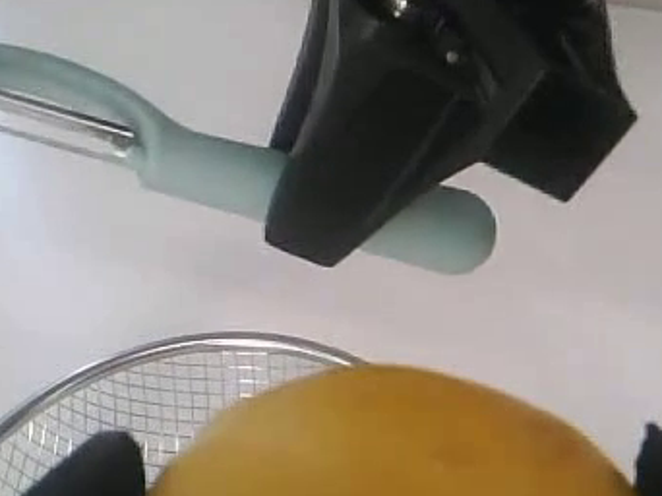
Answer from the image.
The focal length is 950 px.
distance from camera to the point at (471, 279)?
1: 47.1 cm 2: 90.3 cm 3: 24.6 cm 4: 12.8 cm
1: 47.1 cm
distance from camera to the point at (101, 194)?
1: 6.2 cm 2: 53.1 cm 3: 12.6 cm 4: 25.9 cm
2: 53.1 cm
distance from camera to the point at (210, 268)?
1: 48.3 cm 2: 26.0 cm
1: 48.3 cm
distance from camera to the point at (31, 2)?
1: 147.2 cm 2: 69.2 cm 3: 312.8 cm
2: 69.2 cm
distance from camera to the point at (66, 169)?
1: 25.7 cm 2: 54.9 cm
2: 54.9 cm
